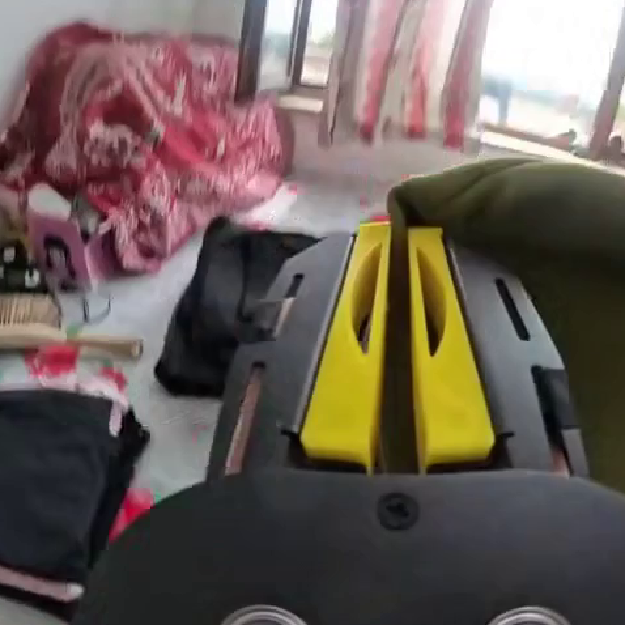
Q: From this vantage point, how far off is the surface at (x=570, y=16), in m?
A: 1.154 m
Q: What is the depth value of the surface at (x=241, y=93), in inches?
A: 54.0 in
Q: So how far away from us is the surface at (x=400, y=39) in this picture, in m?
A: 1.339 m
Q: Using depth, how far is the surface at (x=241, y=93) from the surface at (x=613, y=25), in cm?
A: 203.7 cm
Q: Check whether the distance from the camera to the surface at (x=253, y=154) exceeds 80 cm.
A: yes
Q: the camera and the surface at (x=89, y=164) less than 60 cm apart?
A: no
